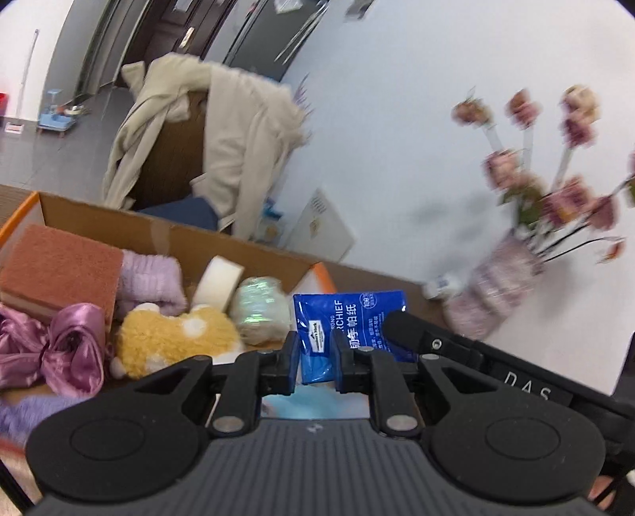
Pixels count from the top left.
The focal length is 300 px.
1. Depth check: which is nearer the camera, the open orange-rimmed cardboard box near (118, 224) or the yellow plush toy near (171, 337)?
the yellow plush toy
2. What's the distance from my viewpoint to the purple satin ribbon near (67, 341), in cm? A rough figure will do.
approx. 14 cm
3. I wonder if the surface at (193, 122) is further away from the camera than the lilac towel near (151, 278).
yep
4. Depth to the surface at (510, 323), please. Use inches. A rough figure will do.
approx. 22 in
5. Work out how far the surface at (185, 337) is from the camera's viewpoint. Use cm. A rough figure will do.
approx. 19 cm
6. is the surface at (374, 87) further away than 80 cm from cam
yep
